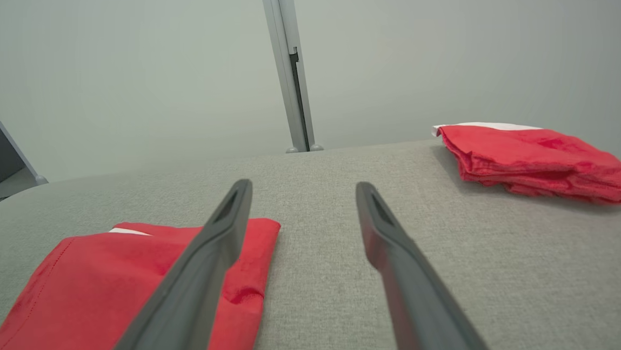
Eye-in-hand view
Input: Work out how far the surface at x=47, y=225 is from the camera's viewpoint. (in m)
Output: That's 0.367 metres.
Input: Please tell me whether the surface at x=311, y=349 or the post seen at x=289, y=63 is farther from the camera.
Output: It would be the post seen at x=289, y=63.
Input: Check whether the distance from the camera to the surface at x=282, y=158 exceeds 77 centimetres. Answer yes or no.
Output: No
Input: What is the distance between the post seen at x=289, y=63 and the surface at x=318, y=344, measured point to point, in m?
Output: The distance is about 0.634 metres.
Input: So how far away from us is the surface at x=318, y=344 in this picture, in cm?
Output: Roughly 17.9 centimetres from the viewpoint.
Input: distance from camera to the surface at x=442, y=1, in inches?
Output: It's about 22.2 inches away.
